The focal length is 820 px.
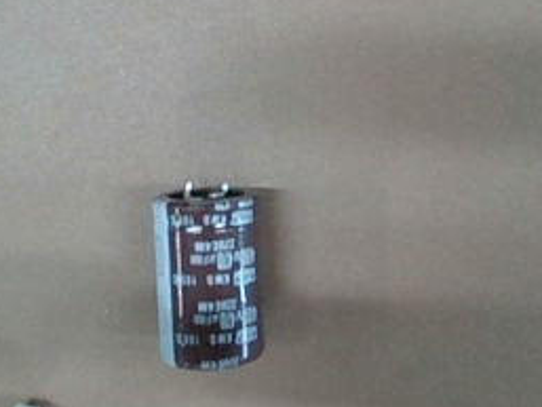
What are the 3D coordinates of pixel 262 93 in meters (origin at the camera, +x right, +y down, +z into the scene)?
(-0.002, -0.032, 0.237)

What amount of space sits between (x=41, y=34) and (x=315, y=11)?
0.08 m

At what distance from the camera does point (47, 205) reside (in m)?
0.25

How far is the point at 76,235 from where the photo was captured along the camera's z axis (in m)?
0.25

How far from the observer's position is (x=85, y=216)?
0.25 m

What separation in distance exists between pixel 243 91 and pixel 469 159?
0.07 metres

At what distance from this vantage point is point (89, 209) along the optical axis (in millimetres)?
248

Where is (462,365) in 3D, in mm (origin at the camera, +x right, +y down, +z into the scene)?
(57, 48, 245)

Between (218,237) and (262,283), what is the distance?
0.04 metres

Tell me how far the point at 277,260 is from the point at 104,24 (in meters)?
0.09

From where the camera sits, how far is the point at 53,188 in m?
0.25

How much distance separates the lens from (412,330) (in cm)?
24.5

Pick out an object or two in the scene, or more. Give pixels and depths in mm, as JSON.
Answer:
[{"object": "loose capacitor", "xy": [209, 279], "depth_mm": 219}]

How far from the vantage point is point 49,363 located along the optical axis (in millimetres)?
257

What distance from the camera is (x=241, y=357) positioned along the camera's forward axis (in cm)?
22.4
